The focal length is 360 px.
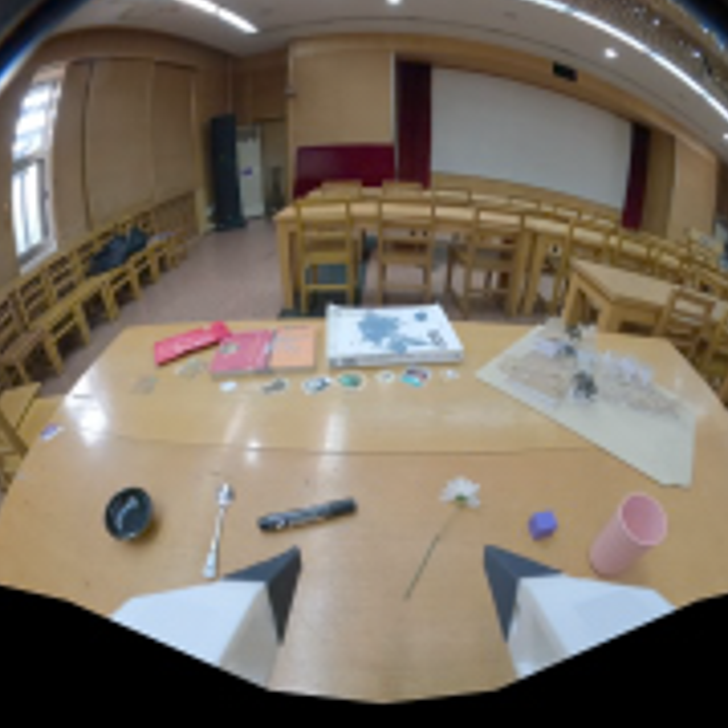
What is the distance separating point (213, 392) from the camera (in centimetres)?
67.6

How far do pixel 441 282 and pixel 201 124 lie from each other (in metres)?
4.671

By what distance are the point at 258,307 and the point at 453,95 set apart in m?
5.692

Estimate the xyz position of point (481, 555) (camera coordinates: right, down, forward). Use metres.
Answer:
(0.150, 0.246, 0.393)

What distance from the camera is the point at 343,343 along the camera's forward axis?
759 millimetres

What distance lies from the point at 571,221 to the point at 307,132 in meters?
4.873

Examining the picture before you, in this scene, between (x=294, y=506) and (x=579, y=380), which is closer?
(x=294, y=506)

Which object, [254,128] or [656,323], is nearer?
[656,323]

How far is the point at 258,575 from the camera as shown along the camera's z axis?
9.6cm

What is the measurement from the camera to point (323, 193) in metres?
2.856

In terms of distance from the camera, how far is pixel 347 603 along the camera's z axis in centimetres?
34.7

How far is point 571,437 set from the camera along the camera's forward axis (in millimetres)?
560

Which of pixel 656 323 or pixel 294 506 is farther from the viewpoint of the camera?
pixel 656 323

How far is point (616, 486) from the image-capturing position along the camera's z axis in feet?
1.505

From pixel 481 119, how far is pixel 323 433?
7.020 meters

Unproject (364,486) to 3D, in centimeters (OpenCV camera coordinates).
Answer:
(-0.1, 17.7, 49.6)

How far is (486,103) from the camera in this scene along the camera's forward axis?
5.017 m

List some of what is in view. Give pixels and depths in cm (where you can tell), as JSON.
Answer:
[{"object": "white book", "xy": [392, 335], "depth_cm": 78.5}, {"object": "black marker", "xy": [307, 514], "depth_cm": 44.1}, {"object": "spoon", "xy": [217, 530], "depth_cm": 42.4}, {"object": "pink cup", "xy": [632, 534]}, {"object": "counter", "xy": [396, 445], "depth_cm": 56.0}, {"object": "white flower", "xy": [457, 494], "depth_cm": 47.1}]
